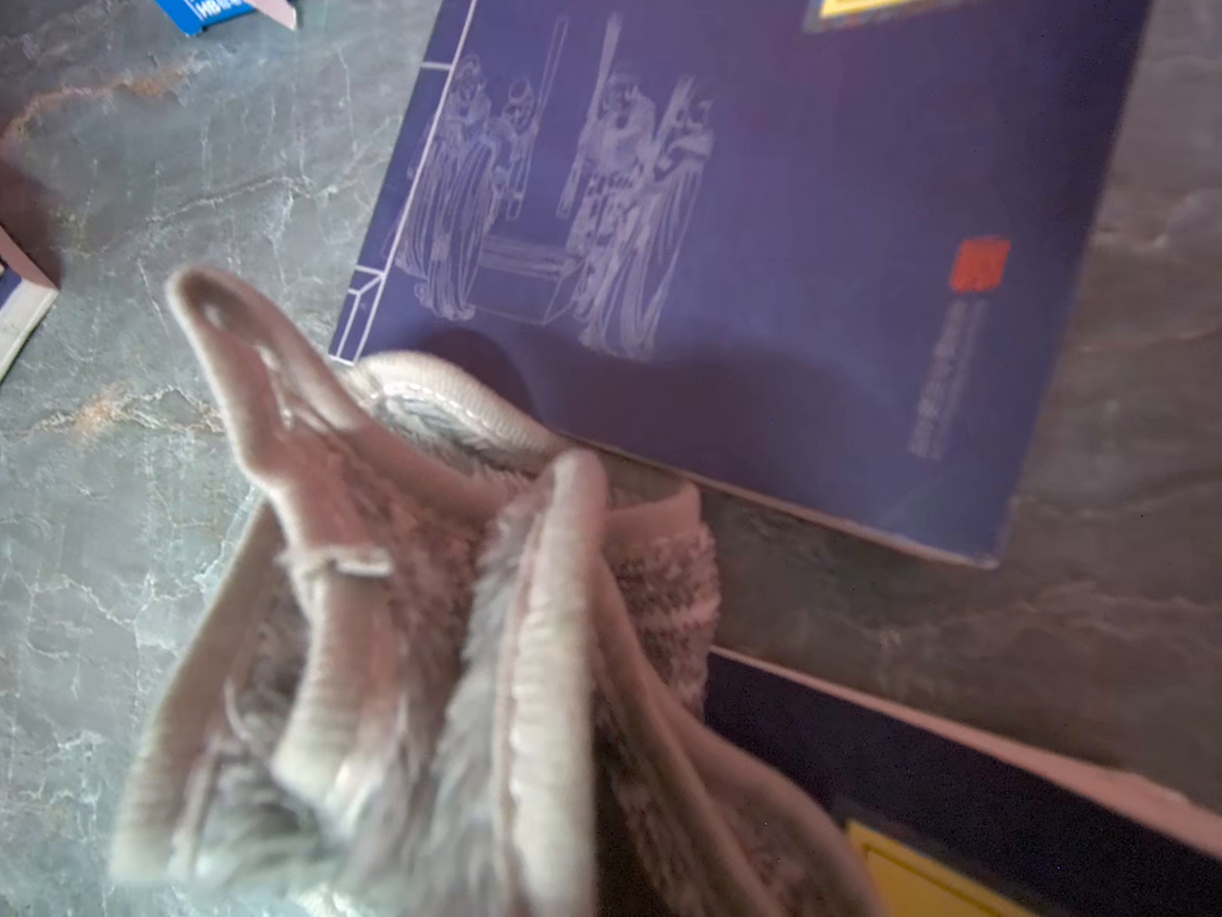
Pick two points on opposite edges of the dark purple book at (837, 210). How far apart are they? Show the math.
Real size: about 13.1 cm
Edges: (415, 88), (1075, 280)
Size in the image = sqrt((1075 - 415)^2 + (280 - 88)^2) = 687 px
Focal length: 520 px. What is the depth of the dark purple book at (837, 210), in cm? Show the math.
Depth = focal length * real size / size in the image = 520 * 13.1 / 687 = 9.9 cm
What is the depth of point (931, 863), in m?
0.074
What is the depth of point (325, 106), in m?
0.146
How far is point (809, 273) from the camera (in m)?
0.088
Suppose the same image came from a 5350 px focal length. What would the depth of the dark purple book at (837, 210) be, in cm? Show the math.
Depth = focal length * real size / size in the image = 5350 * 13.1 / 687 = 102.0 cm
